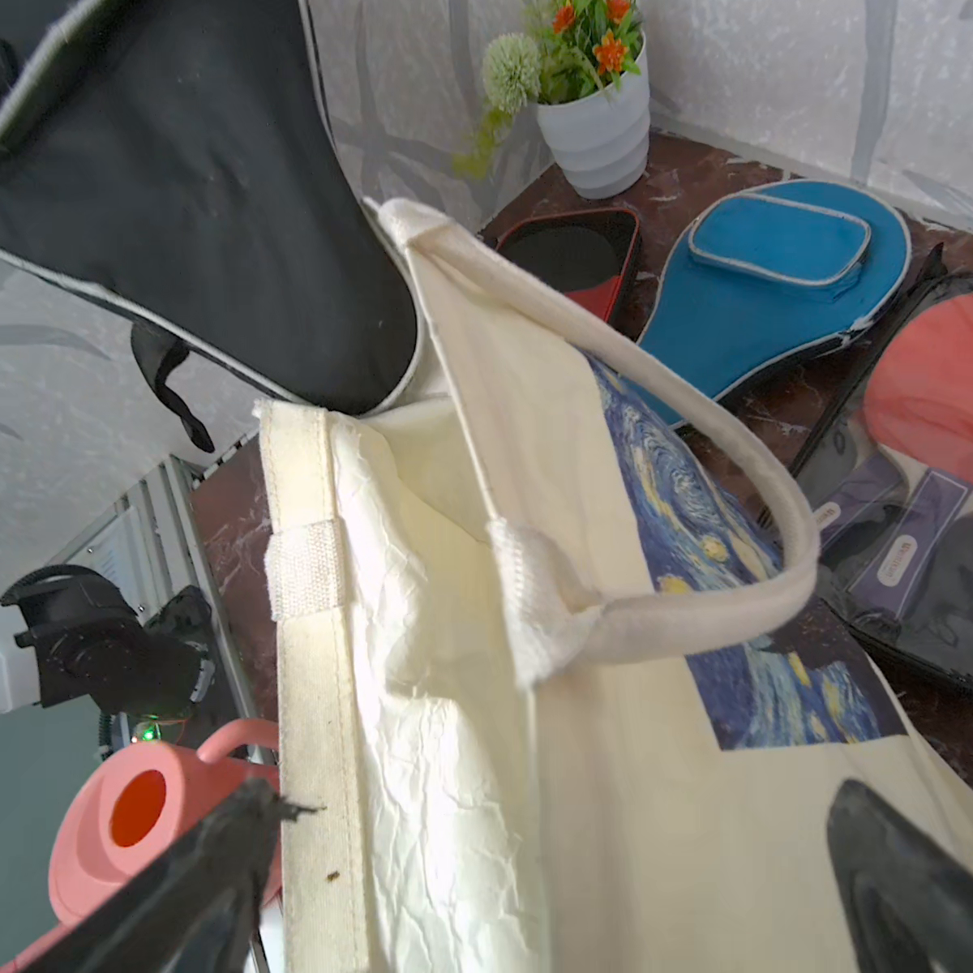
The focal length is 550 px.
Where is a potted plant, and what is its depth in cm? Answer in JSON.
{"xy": [572, 66], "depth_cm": 52.9}
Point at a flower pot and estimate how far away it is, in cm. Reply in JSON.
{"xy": [593, 130], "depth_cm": 55.7}
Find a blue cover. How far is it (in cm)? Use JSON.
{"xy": [735, 322], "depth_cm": 44.8}
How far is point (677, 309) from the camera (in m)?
0.48
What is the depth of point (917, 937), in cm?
7.3
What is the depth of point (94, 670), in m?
0.41
